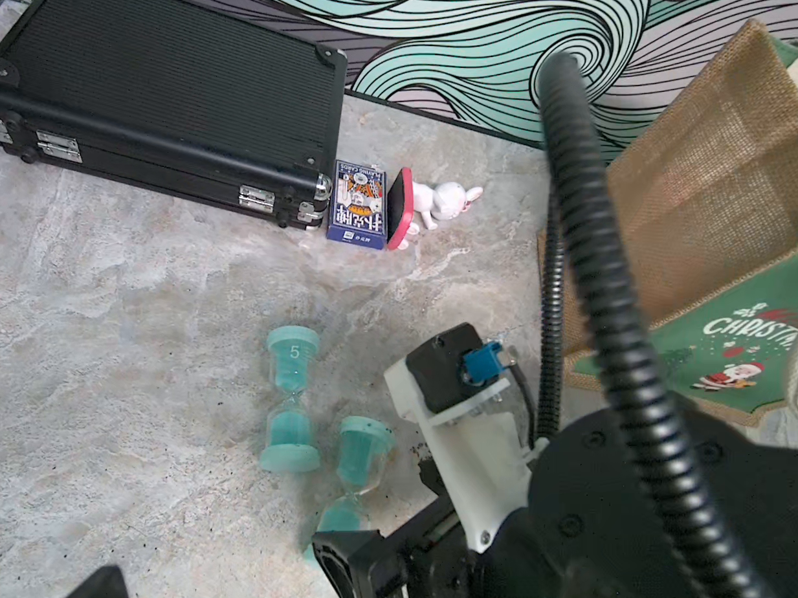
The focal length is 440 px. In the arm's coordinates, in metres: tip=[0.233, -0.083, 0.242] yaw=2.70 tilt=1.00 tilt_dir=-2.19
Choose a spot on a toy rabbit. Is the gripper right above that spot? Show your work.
Toy rabbit: pixel (446, 203)
Spot straight below the gripper: (251, 584)
Error right in the picture ≈ 0.169 m
Error up in the picture ≈ 0.331 m
Picture right, in the arm's axes = (cos(yaw), sin(yaw)) = (cos(2.70), sin(2.70)) = (-0.904, 0.427)
Picture up, in the arm's axes = (-sin(yaw), cos(yaw)) = (-0.427, -0.904)
Move = error right × picture right + error up × picture up = 0.169 × (-0.904, 0.427) + 0.331 × (-0.427, -0.904) = (-0.294, -0.227) m
New position = tip + move = (0.233, -0.083) + (-0.294, -0.227) = (-0.061, -0.310) m
Distance to move = √((-0.294)² + (-0.227)²) = 0.371 m
Lined up (within 0.02 m)? 0.371 ≥ 0.02, so no
